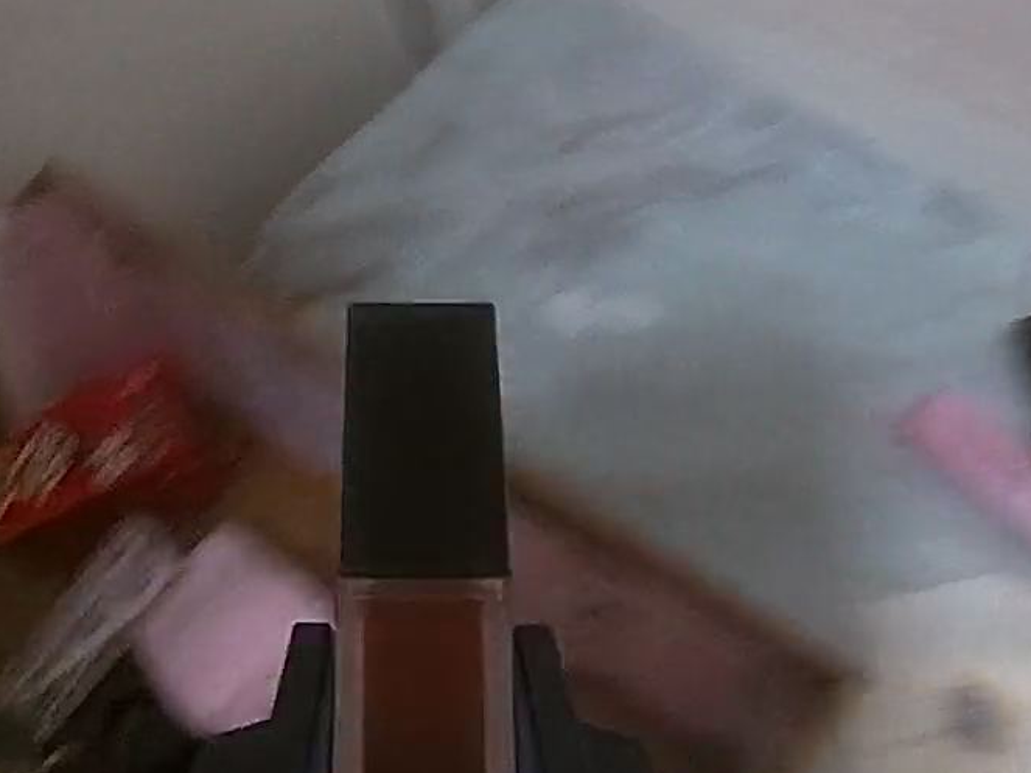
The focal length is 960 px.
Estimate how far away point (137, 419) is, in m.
0.342
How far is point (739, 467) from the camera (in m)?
0.310
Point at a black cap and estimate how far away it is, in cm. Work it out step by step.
Pixel: (428, 504)
Edge pixels: (344, 441), (503, 441)
Size in pixels = 503 - 344 = 159 px
Actual size: about 2.0 cm
Distance from the camera = focal length * actual size / size in pixels = 960 * 2.0 / 159 = 12.1 cm
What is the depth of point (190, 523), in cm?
34.6
